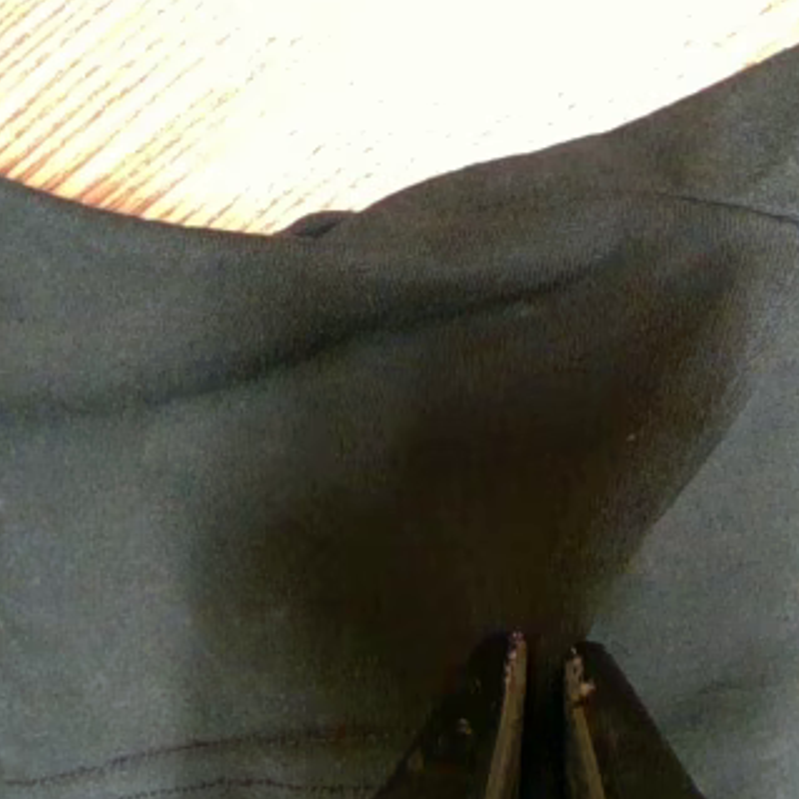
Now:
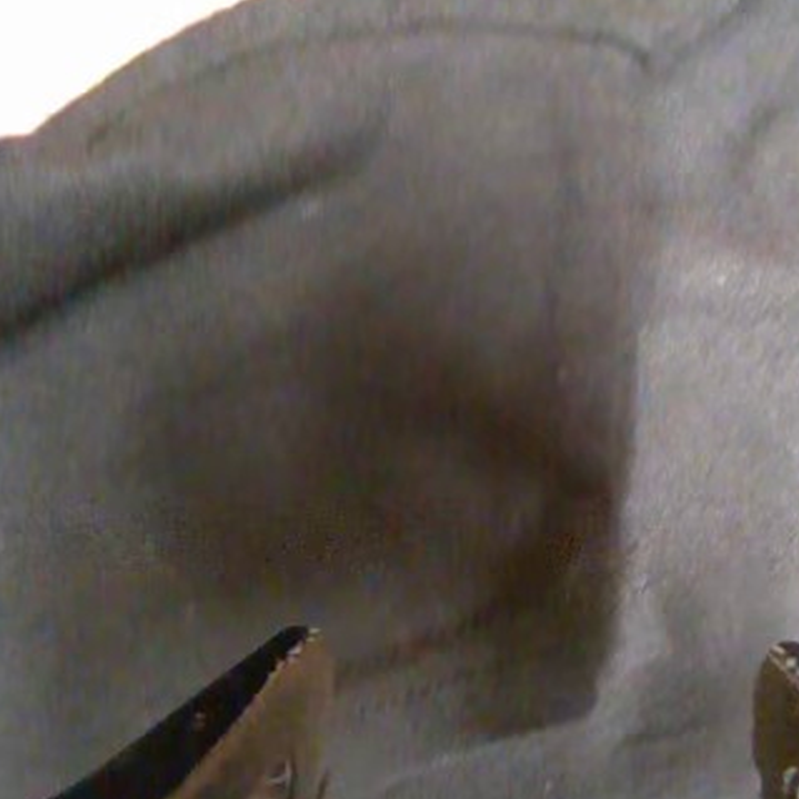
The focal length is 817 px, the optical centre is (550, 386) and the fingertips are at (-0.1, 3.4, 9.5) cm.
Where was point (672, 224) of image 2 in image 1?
[791, 318]
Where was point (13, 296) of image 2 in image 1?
[303, 337]
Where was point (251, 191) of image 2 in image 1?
[482, 292]
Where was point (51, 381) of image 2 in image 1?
[315, 404]
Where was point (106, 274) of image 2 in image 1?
[366, 333]
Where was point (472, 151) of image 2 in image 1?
[652, 284]
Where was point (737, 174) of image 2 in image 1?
out of view
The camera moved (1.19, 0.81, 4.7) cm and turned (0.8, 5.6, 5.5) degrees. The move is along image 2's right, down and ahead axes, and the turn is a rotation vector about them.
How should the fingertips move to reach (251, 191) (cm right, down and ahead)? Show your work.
Same point in image 1: (482, 292)
Lens distortion: small
Corrected for the turn = (482, 292) rotated by (-0.8, -5.6, -5.5) degrees = (393, 313)
Disparity in x = 393 - 251 = 142 px
Pixels from centre = 393 - 550 = -157 px
Depth = (focal length * move right - pixels from centre * move ahead) / disparity = (817 * 1.19 - (-157) * 4.7) / 142 = (972.23 - (-737.9)) / 142 = 1710.13 / 142 = 12.0 cm
Right of the camera = (x - centre x) * depth / focal length = (251 - 550) * 12.0 / 817 = -4.4 cm
Down from the camera = (y - centre y) * depth / focal length = (191 - 386) * 12.0 / 817 = -2.9 cm
From the fingertips = (right, down, depth) - fingertips = (-4.4, -2.9, 12.0) - (-0.1, 3.4, 9.5) = (-4.3, -6.3, 2.5) cm
Between the fingers? no
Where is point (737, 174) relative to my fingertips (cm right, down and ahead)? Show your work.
Same point in image 1: out of view, so can't triangulate
Estimated depth ≈ 13.0 cm
Right of the camera = (x - centre x) * depth / focal length = (737 - 550) * 13.0 / 817 = 3.0 cm
Down from the camera = (y - centre y) * depth / focal length = (174 - 386) * 13.0 / 817 = -3.4 cm
From the fingertips = (right, down, depth) - fingertips = (3.0, -3.4, 13.0) - (-0.1, 3.4, 9.5) = (3.1, -6.8, 3.5) cm
Between the fingers? no
